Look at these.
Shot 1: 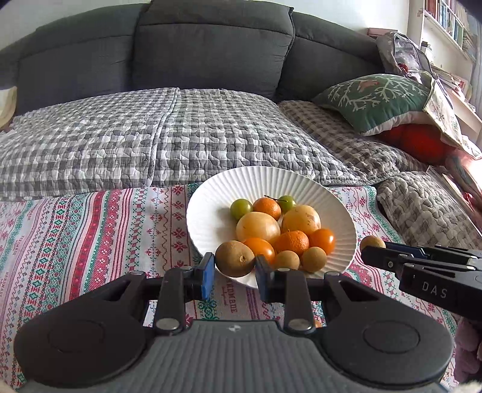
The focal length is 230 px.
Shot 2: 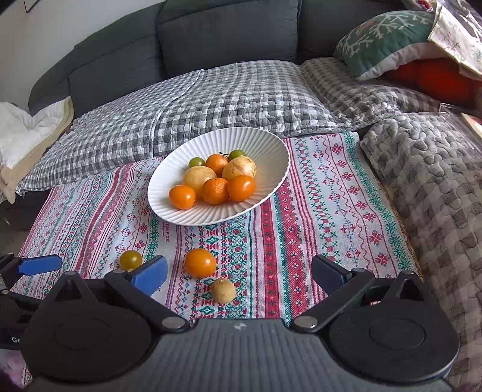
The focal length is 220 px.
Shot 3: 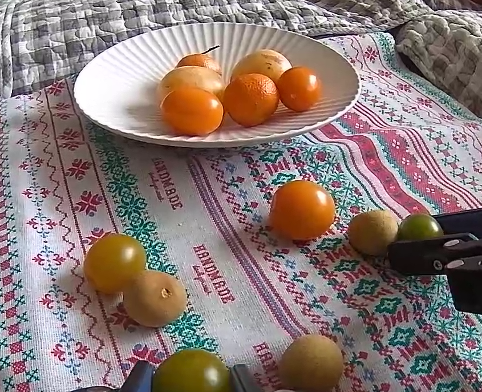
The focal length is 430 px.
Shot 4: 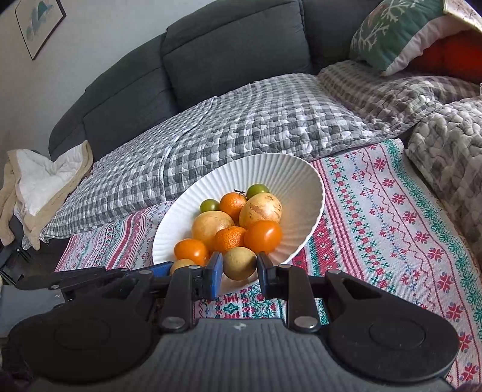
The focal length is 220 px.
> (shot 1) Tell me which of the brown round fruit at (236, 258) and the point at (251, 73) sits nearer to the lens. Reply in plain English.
The brown round fruit at (236, 258) is closer to the camera.
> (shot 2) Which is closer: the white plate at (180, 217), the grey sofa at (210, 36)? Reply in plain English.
That's the white plate.
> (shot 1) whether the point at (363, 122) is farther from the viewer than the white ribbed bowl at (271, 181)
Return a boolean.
True
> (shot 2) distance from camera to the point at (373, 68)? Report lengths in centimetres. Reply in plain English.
About 33.7 cm.
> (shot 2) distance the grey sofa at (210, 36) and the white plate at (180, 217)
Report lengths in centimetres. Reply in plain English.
roughly 76.2 cm
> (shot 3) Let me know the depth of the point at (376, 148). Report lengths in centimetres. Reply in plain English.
It's about 29.1 cm away.
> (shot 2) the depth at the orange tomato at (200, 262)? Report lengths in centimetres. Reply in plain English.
I'd estimate 23.7 cm.
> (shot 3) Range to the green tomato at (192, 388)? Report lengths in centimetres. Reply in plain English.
About 12.9 cm.
